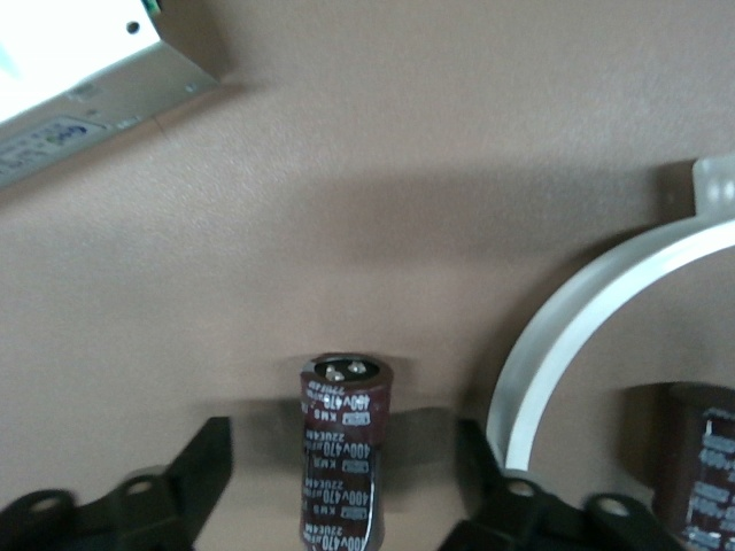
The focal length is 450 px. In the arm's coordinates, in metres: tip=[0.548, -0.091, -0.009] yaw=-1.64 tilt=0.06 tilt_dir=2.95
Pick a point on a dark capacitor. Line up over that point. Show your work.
Dark capacitor: pixel (342, 442)
Where the gripper would land: (343, 448)
Gap right in the picture ≈ 0.002 m
Gap up in the picture ≈ 0.017 m
Picture right, in the arm's axes = (cos(yaw), sin(yaw)) = (cos(-1.64), sin(-1.64)) = (-0.069, -0.998)
Picture up, in the arm's axes = (-sin(yaw), cos(yaw)) = (0.998, -0.069)
Move = gap right × picture right + gap up × picture up = 0.002 × (-0.069, -0.998) + 0.017 × (0.998, -0.069) = (0.017, -0.003) m
Target = tip + move = (0.548, -0.091) + (0.017, -0.003) = (0.565, -0.094) m
Length of the move = √(0.017² + (-0.003)²) = 0.017 m
Lined up already (within 0.02 m)? 0.017 < 0.02, so yes
